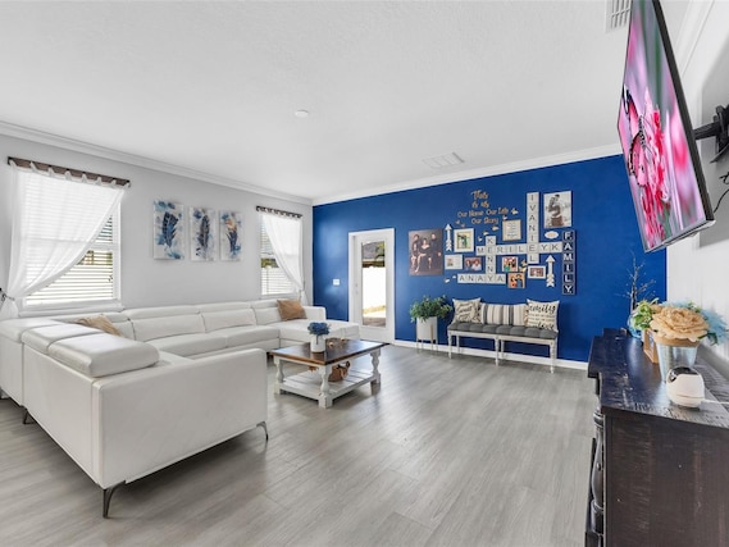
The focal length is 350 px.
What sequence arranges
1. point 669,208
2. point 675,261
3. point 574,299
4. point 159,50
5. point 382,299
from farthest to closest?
point 382,299
point 574,299
point 675,261
point 159,50
point 669,208

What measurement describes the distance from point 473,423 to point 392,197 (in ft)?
13.7

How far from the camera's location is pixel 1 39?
231 centimetres

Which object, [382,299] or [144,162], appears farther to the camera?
[382,299]

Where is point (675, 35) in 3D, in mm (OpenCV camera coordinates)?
(1924, -1471, 2160)

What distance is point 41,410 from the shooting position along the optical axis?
2492mm

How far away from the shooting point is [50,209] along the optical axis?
3920 mm

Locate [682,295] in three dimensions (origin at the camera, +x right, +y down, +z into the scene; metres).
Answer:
(2.34, 0.16, 2.58)

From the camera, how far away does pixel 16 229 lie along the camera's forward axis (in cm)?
367

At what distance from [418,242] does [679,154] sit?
15.4 feet

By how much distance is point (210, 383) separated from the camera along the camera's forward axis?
227 centimetres

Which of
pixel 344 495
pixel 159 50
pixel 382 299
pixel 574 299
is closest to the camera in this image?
pixel 344 495

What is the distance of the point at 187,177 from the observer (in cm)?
514

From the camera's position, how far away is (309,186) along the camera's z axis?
20.0ft

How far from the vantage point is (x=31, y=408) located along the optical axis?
2.71 meters

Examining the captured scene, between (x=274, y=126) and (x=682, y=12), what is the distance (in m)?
3.17

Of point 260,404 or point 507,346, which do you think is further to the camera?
point 507,346

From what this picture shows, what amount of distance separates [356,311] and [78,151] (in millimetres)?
4619

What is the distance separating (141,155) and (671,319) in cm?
539

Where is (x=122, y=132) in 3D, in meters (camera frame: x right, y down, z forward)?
(-2.57, -1.50, 3.80)

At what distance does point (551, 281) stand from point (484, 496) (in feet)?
11.3

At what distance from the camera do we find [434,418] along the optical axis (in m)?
3.01

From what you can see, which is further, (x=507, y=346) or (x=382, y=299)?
(x=382, y=299)
